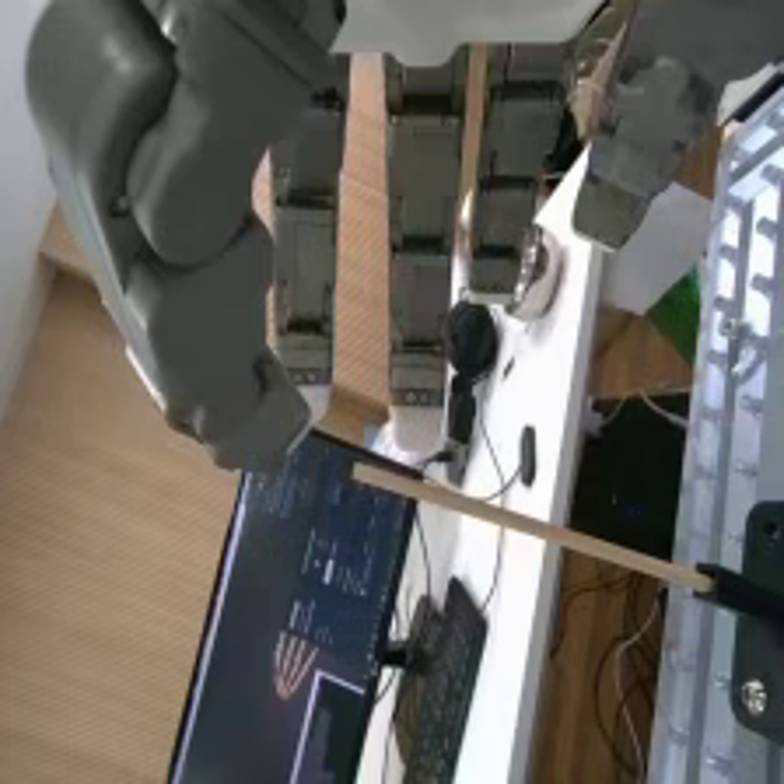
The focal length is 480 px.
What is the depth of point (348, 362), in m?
2.562
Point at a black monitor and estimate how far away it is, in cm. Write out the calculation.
Location: (292, 652)
Opposite edges: (215, 600), (385, 642)
Apparent size = sqrt((385 - 215)^2 + (642 - 600)^2) = 175 px
Physical size ≈ 31.4 cm
Depth = focal length * physical size / apparent size = 480 * 31.4 / 175 = 86.1 cm
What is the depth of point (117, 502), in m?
2.416
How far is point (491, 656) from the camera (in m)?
0.611
